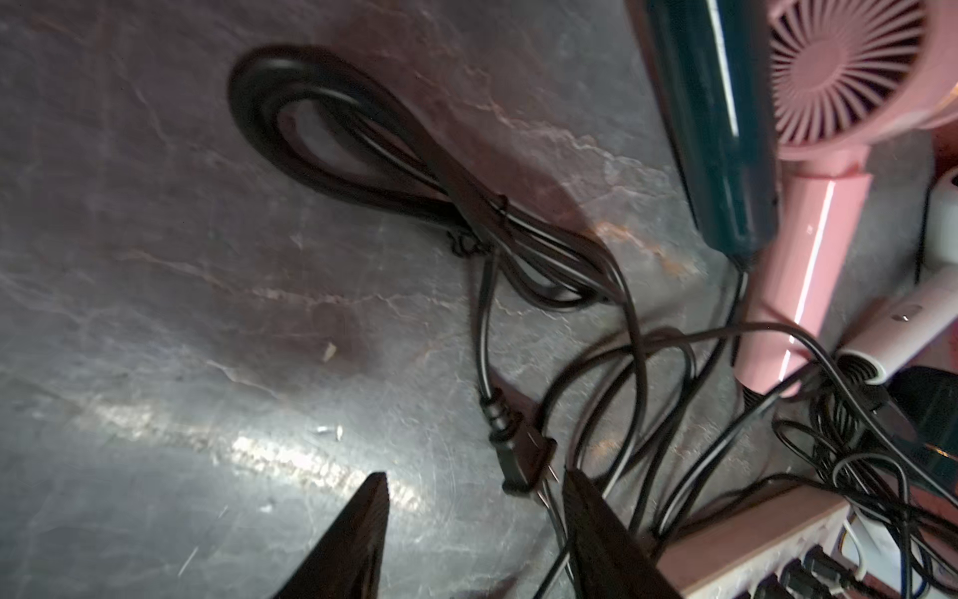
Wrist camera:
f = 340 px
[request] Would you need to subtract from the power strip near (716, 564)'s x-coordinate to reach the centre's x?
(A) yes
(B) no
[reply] A
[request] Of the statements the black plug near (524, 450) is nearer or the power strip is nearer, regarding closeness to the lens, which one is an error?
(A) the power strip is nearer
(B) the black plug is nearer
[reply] A
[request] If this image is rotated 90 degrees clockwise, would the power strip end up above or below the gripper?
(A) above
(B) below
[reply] B
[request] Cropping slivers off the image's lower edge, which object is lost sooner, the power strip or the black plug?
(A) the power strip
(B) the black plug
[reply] A
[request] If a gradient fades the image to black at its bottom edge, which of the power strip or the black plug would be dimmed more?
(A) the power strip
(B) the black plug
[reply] A
